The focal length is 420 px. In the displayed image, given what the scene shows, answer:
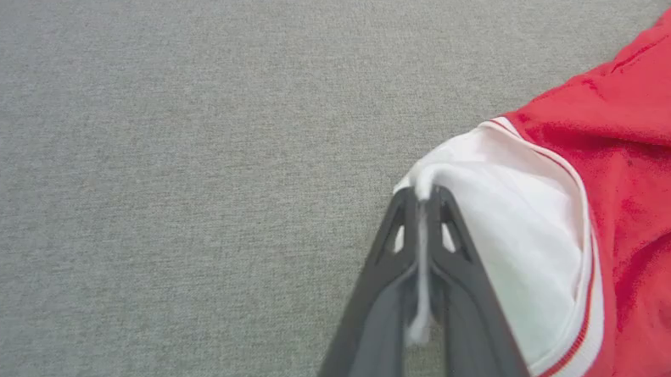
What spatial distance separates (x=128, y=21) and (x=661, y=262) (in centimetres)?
35.2

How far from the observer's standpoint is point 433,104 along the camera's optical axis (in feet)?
0.764

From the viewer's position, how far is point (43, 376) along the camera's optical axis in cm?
17.2

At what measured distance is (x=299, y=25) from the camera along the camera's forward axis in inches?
11.40

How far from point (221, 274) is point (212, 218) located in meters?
0.029

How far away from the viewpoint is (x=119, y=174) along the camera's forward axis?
221mm

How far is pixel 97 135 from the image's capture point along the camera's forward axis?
0.239 meters

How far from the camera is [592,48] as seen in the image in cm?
25.8

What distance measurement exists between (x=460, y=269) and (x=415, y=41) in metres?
0.230

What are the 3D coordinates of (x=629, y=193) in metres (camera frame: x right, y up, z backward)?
(0.141, -0.003, -0.178)

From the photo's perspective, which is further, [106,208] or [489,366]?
[106,208]

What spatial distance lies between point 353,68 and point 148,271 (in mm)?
157

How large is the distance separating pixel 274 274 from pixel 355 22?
0.191 m

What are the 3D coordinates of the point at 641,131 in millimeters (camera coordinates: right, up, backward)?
(157, 29, -188)

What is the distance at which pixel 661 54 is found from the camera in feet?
0.790

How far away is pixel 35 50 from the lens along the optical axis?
294mm

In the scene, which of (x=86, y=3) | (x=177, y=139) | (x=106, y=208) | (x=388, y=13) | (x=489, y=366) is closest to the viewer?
(x=489, y=366)

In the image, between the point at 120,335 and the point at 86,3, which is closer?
the point at 120,335

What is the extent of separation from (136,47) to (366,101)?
15.7 cm

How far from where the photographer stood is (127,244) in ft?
0.653

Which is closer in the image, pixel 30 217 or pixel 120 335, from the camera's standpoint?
pixel 120 335

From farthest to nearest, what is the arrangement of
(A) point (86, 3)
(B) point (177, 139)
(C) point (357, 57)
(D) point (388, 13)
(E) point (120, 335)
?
(A) point (86, 3)
(D) point (388, 13)
(C) point (357, 57)
(B) point (177, 139)
(E) point (120, 335)

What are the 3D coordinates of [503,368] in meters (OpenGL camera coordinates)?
(0.024, -0.026, -0.058)
